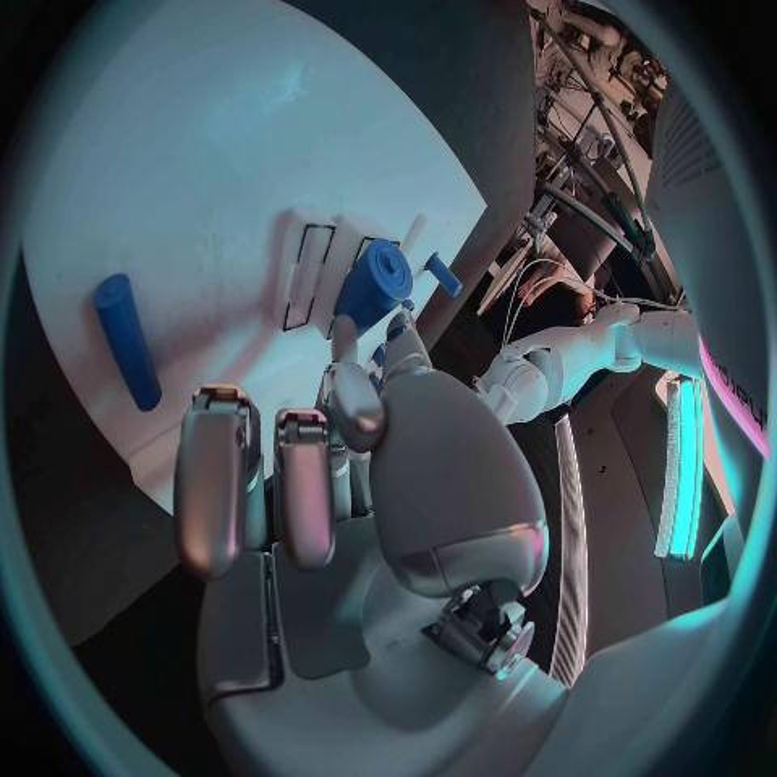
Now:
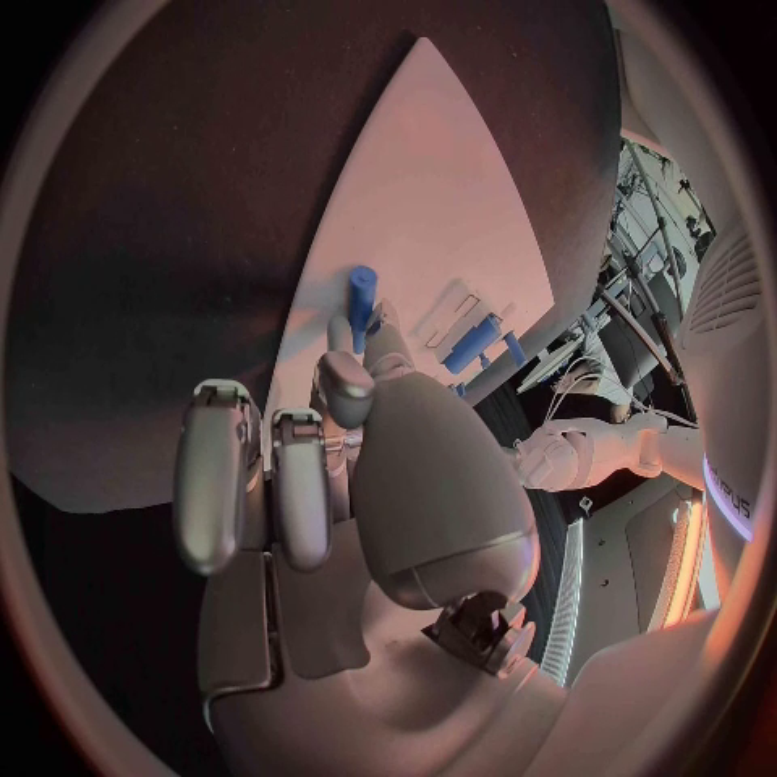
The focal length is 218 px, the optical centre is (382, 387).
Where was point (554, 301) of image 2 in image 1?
[486, 204]
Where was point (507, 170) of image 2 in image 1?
[278, 3]
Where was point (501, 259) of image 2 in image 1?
[357, 155]
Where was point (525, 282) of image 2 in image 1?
[426, 182]
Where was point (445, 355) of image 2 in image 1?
[329, 326]
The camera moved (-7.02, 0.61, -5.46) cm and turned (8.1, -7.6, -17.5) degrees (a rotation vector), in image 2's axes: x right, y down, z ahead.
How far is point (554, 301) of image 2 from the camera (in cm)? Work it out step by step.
In image 1: (486, 204)
Lens distortion: too large to triangulate
Depth by eye ≈ 29.1 cm
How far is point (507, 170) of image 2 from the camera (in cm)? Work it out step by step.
In image 1: (278, 3)
Lens distortion: too large to triangulate
Depth by eye ≈ 8.8 cm
